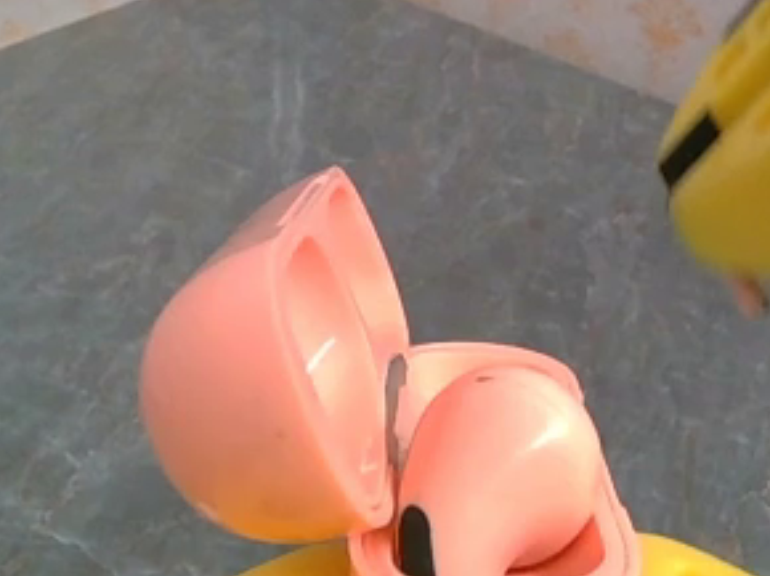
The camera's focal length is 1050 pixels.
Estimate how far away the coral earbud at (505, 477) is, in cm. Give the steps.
Physical size: about 1.5 cm
Edge pixels: (402, 477), (601, 477)
Size in pixels = 601 - 402 = 199 px
Depth = focal length * physical size / size in pixels = 1050 * 1.5 / 199 = 7.9 cm
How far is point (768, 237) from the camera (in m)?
0.183
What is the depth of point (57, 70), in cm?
65.9
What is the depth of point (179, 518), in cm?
39.2
